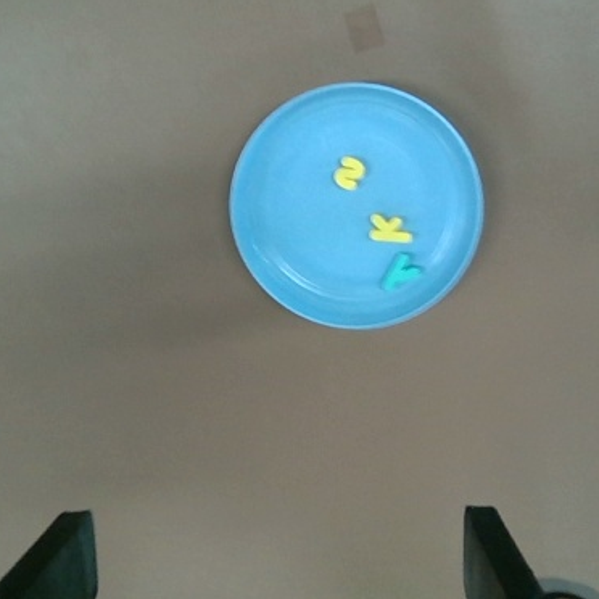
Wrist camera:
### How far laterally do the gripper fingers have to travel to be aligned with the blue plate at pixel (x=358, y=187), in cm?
For the blue plate at pixel (x=358, y=187): 3.8 centimetres to the right.

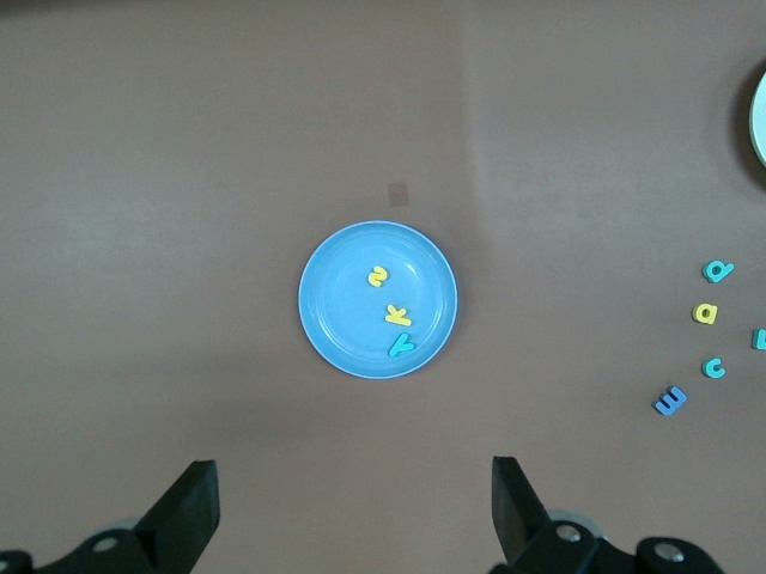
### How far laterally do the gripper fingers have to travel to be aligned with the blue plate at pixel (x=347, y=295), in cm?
For the blue plate at pixel (x=347, y=295): 4.0 centimetres to the left.

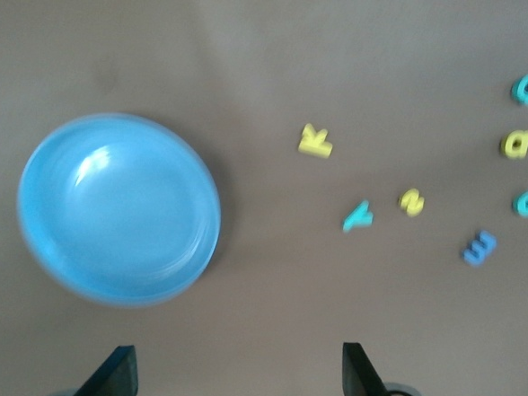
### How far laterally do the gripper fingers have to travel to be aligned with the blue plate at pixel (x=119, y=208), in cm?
For the blue plate at pixel (x=119, y=208): 14.1 centimetres to the left.

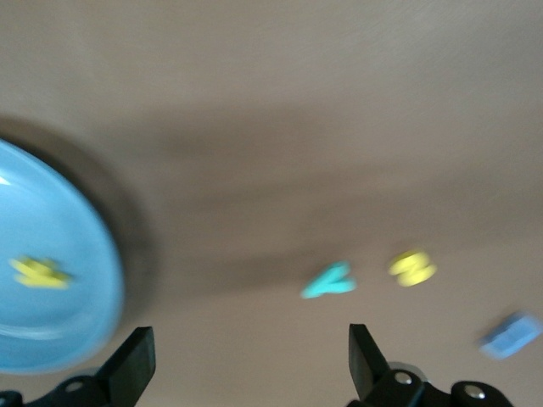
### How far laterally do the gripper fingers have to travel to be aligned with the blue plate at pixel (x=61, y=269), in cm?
For the blue plate at pixel (x=61, y=269): 15.2 centimetres to the left.

